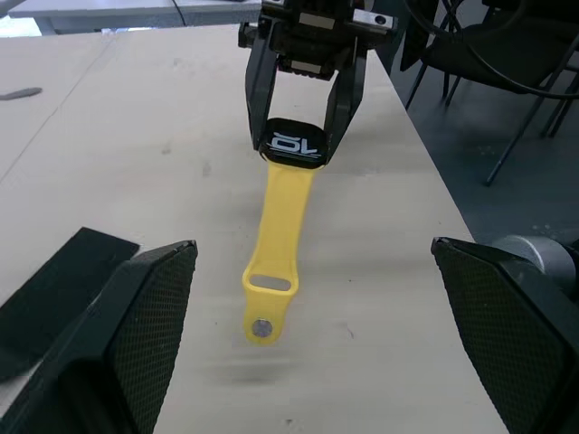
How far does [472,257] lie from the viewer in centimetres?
8.2

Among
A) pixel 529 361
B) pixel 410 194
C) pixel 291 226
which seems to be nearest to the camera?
pixel 529 361

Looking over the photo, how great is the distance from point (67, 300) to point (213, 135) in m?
0.201

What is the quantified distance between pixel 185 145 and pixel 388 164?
193mm

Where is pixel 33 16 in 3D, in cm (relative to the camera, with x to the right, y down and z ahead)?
(-58.8, -47.0, 82.7)

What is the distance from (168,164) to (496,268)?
11.88 inches

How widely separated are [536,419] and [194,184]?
279 millimetres

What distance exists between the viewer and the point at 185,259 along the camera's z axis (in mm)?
94

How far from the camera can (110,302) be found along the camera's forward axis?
6.5 cm

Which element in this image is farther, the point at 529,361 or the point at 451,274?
the point at 451,274

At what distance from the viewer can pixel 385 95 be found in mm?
404

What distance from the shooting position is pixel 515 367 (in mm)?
68

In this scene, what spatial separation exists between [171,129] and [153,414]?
33.8 centimetres

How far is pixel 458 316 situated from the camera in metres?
0.090

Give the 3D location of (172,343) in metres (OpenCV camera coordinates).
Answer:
(-0.027, 0.030, 0.084)

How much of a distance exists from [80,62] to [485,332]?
604 mm

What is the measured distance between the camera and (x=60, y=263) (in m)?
0.246

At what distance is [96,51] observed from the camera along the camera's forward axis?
53.6 cm

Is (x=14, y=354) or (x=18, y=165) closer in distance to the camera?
(x=14, y=354)

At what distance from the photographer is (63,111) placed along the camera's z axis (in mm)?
409

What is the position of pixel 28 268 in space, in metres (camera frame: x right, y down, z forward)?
(-0.180, 0.036, 0.248)

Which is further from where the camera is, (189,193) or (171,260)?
(189,193)

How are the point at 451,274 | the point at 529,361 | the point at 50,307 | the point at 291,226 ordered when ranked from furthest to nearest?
the point at 50,307
the point at 291,226
the point at 451,274
the point at 529,361
